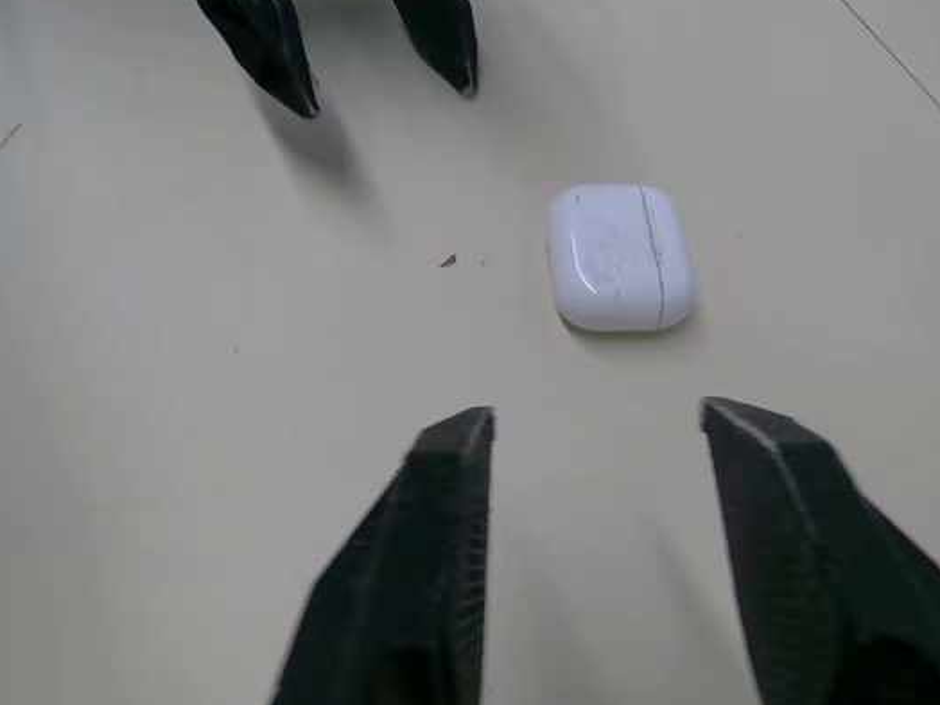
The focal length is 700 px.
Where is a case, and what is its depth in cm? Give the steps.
Location: (617, 255)
Edge pixels: (550, 261), (688, 255)
Size in the image = sqrt((688 - 550)^2 + (261 - 255)^2) = 138 px
True size: about 4.2 cm
Depth = focal length * true size / size in the image = 700 * 4.2 / 138 = 21.3 cm
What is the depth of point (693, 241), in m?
0.238
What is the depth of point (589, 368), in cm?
20.6
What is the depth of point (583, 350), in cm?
20.9
